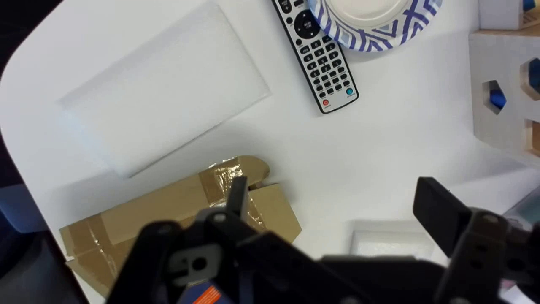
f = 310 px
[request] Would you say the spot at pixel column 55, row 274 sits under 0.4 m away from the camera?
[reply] nope
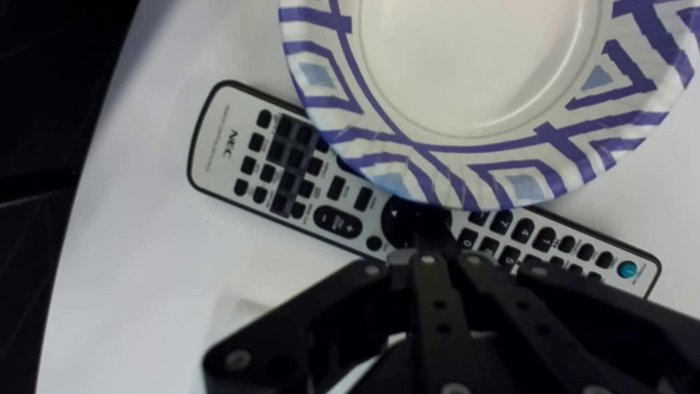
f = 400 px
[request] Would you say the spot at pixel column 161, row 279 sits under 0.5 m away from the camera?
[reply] yep
